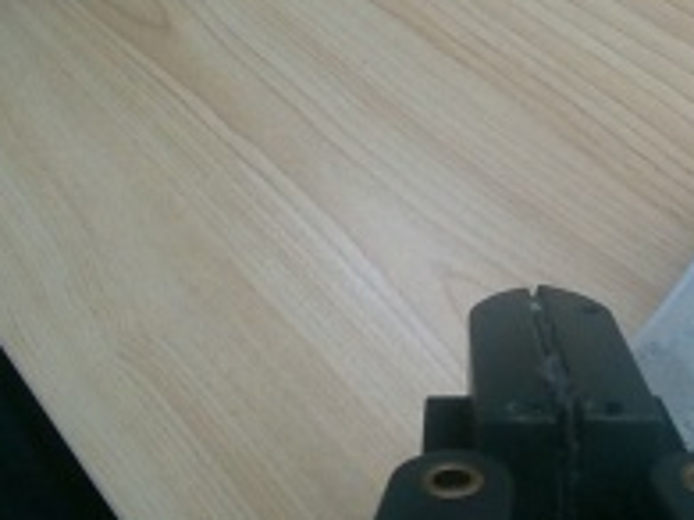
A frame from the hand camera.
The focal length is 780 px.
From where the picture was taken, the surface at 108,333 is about 22.0 cm away.
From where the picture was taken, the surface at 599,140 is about 22.1 cm away.
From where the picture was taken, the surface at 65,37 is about 29.1 cm away.
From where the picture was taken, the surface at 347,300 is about 21.0 cm away.
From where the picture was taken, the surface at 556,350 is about 9.6 cm away.
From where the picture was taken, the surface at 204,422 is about 20.0 cm away.
